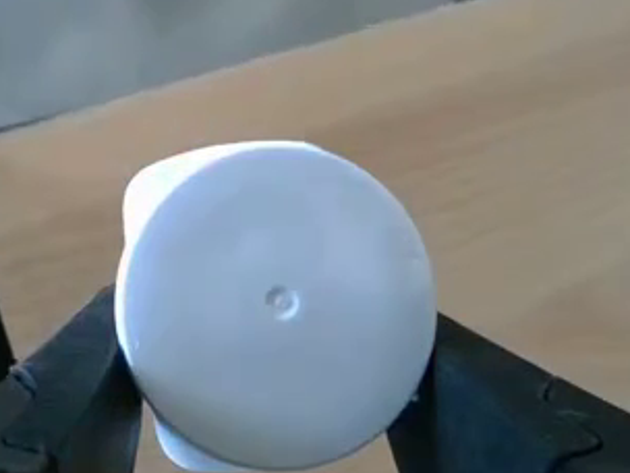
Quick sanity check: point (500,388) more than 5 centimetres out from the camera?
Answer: Yes
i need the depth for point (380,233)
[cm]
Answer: 8.8
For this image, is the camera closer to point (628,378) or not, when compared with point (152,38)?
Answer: Yes
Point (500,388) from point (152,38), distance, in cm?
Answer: 136.8
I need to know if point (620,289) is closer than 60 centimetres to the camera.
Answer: Yes
